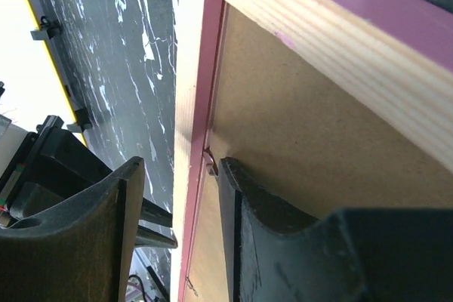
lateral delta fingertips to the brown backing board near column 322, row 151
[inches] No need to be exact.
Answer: The side offset from the fingertips to the brown backing board near column 322, row 151 works out to 2 inches to the right.
